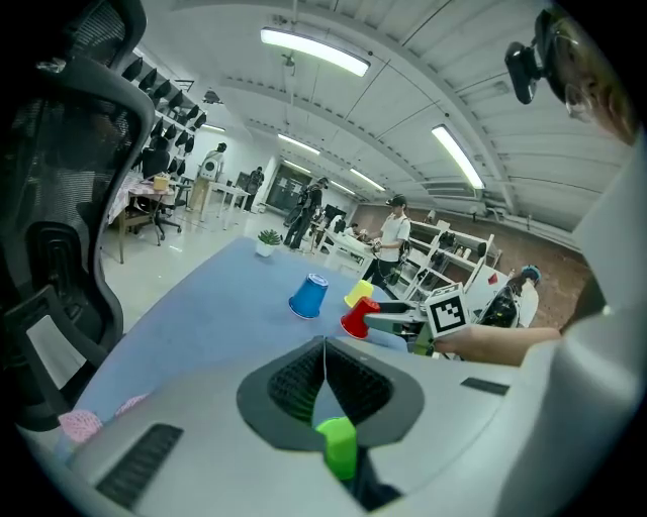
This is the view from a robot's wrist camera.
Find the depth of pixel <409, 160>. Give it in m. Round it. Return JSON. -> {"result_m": 2.6}
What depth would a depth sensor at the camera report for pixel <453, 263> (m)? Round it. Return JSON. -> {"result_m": 2.5}
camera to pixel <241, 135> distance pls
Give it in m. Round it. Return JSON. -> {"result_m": 3.9}
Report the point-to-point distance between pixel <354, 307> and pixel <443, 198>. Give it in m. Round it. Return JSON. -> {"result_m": 3.8}
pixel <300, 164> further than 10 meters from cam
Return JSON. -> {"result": false}
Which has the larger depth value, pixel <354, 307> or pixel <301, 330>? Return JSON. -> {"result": "pixel <354, 307>"}
